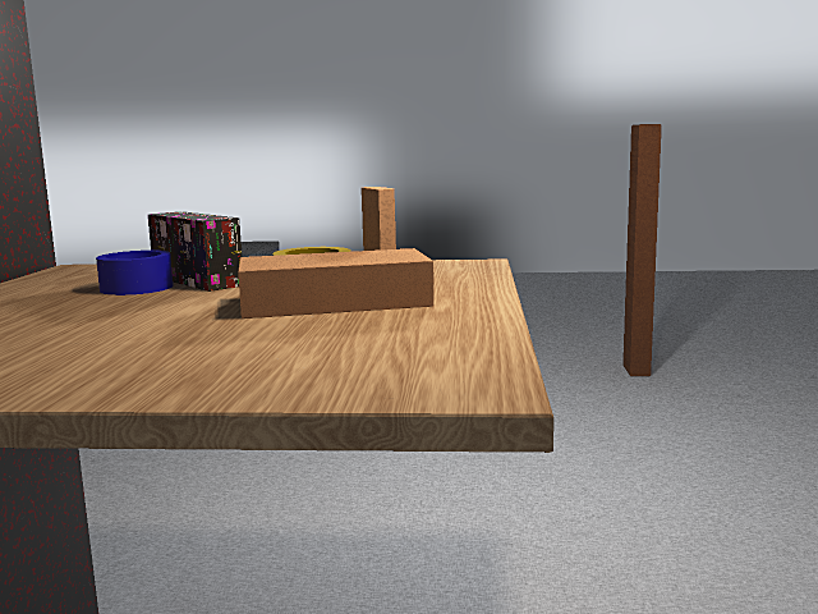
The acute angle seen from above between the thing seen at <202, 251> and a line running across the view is 48 degrees.
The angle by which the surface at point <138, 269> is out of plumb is 0 degrees.
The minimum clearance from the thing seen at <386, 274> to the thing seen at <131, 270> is 153 millimetres.
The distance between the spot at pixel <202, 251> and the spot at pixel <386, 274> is 297 millimetres.
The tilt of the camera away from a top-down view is 78 degrees.
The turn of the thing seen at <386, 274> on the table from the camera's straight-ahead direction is 79 degrees.
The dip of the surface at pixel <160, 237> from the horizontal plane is 90 degrees.
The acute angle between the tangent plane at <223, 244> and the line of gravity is 0 degrees.
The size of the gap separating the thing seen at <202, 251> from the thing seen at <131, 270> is 8 millimetres.
